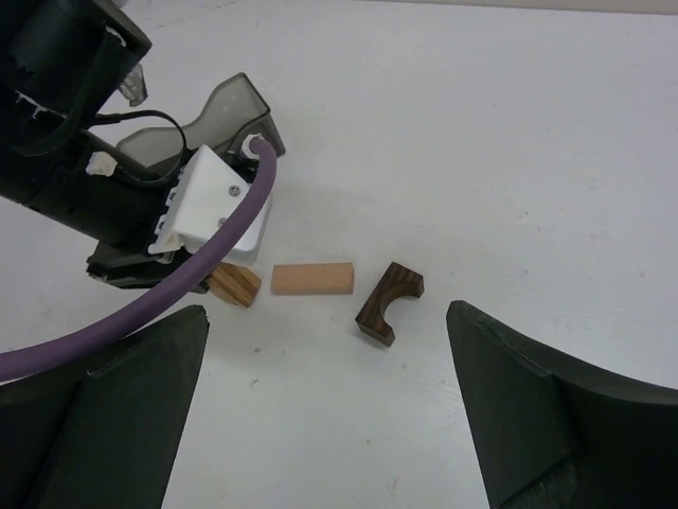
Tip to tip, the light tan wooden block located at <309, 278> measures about 7.4 centimeters.
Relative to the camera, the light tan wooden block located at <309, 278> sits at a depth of 37.7 centimeters.
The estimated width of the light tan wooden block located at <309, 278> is 2.7 centimeters.
